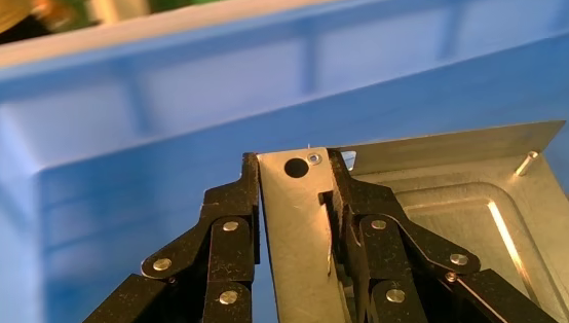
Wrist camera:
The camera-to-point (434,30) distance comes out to 13.9 inches.
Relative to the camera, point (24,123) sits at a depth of 11.1 inches.
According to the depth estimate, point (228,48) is 11.9 inches from the camera.
